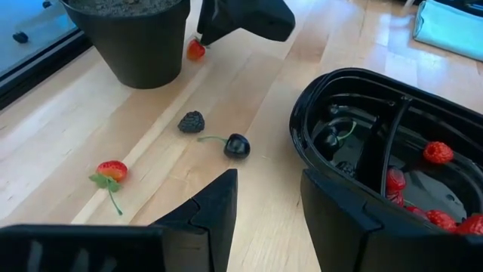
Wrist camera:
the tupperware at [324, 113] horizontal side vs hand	right
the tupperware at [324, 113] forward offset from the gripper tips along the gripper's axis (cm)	17.5
